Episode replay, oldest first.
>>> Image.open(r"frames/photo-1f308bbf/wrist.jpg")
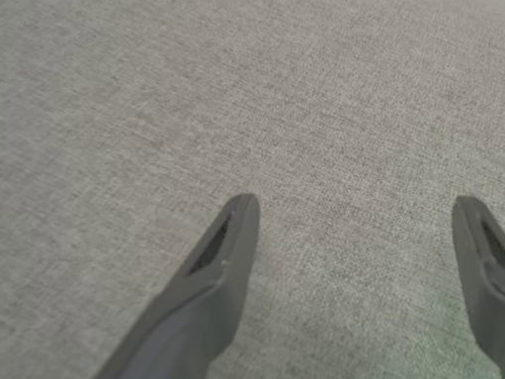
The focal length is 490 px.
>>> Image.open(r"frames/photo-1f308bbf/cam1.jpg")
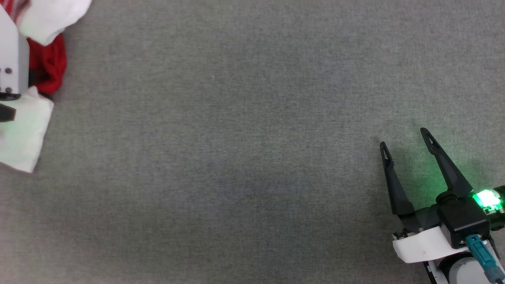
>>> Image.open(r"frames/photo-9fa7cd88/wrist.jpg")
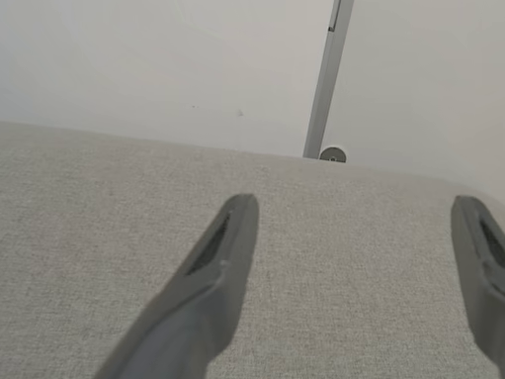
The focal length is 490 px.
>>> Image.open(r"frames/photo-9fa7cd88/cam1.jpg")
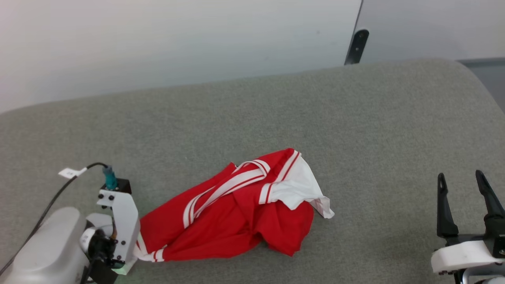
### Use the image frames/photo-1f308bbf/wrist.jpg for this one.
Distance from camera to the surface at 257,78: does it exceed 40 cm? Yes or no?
No.

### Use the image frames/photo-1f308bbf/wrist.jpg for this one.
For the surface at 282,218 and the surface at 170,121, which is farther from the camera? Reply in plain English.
It's the surface at 170,121.

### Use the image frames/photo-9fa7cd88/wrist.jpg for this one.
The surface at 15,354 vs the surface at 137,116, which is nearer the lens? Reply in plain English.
Closer: the surface at 15,354

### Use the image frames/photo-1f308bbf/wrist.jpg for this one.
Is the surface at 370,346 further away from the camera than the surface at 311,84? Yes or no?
No.

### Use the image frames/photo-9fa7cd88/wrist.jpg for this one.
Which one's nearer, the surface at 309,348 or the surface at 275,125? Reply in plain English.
The surface at 309,348.

